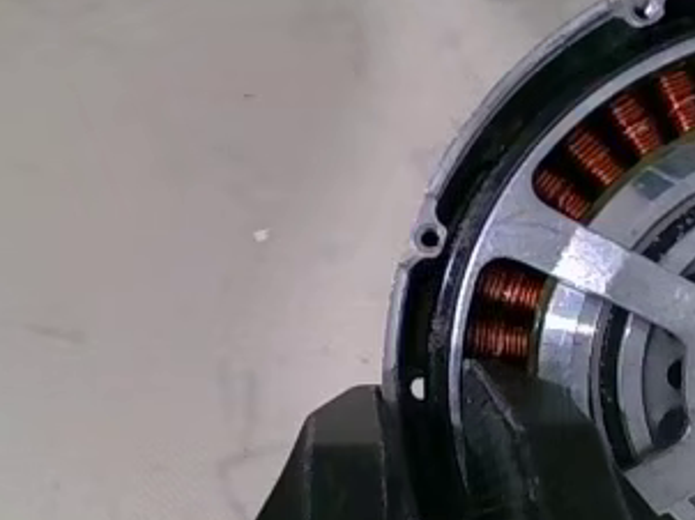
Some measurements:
Q1. How much distance lies between the point at x=360, y=65 and the motor housing at pixel x=677, y=100, point to point? Measure in mm. Leave out the unit.
A1. 66

Q2. How do the point at x=643, y=378 and the point at x=249, y=380 compare, which is closer to the camera?
A2. point at x=643, y=378

Q3. Of the two, the point at x=139, y=307 and the point at x=378, y=442, which is closest to the camera?
A3. point at x=378, y=442

Q4. Range to the motor housing at pixel x=677, y=100? Measure in mm. Leave out the unit.
A4. 93

